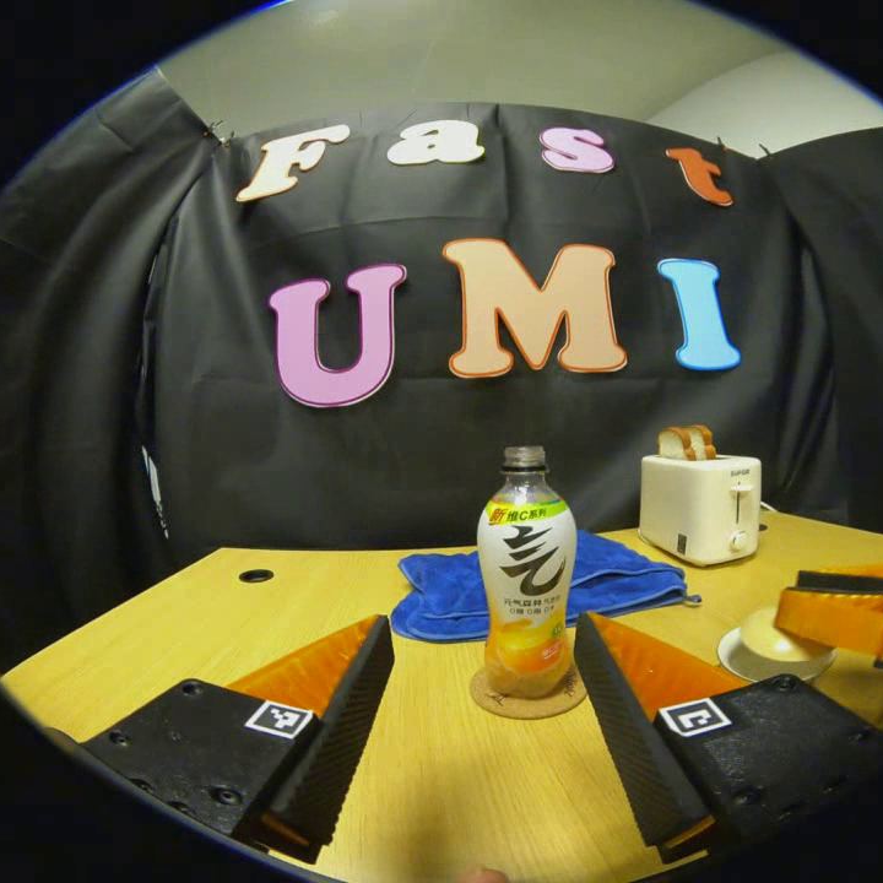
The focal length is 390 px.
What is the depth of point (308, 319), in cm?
65.7
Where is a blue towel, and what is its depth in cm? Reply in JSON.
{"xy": [624, 584], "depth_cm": 38.9}
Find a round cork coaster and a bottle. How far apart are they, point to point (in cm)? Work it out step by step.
Round cork coaster: at (526, 709), depth ≈ 21.9 cm
Bottle: at (526, 531), depth ≈ 21.8 cm
Gap across the image ≈ 15.6 cm
Depth gap = 21.9 - 21.8 = 0.1 cm
Total distance = √(gap across the image² + depth gap²) = √(15.6² + 0.1²) = 15.6 cm
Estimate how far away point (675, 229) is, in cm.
74.5
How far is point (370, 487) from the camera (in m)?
0.684
